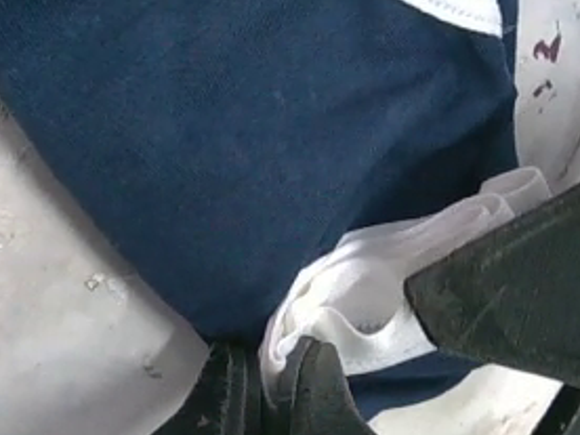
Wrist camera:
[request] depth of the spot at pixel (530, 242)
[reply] about 4.8 in
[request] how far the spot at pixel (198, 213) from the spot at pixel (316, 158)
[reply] about 0.9 in
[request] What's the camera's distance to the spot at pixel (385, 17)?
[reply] about 5.6 in
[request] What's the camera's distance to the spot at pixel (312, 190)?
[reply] about 5.5 in
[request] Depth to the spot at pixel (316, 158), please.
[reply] about 5.5 in
